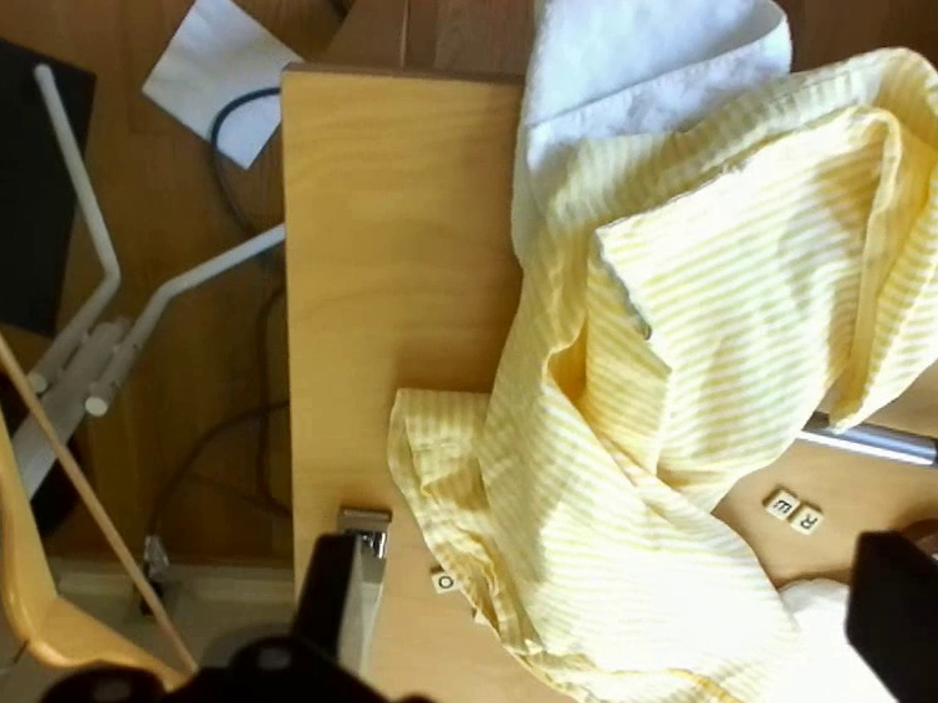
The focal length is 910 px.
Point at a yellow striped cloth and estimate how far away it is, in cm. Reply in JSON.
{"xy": [765, 256], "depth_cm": 50.9}
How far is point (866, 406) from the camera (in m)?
0.539
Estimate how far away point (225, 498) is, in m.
1.506
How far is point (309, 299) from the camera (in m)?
0.552
